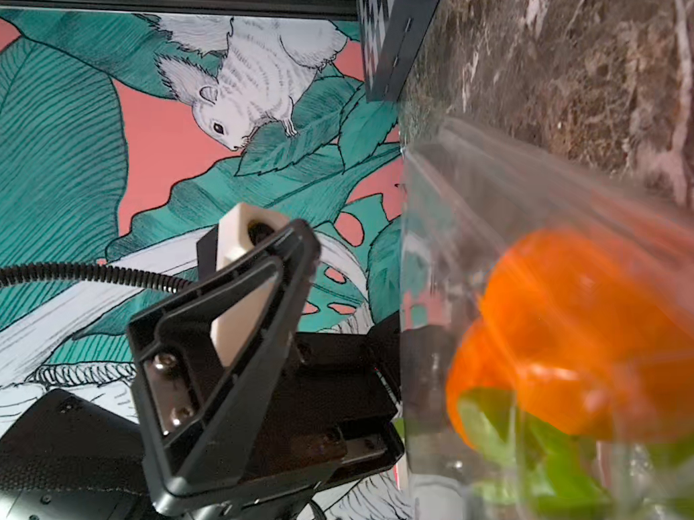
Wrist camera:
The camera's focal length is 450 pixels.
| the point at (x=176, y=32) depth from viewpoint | 67.0 cm |
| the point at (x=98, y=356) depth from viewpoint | 62.3 cm |
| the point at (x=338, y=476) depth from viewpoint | 20.8 cm |
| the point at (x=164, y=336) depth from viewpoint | 17.0 cm |
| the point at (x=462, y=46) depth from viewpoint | 31.6 cm |
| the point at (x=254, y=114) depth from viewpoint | 66.0 cm |
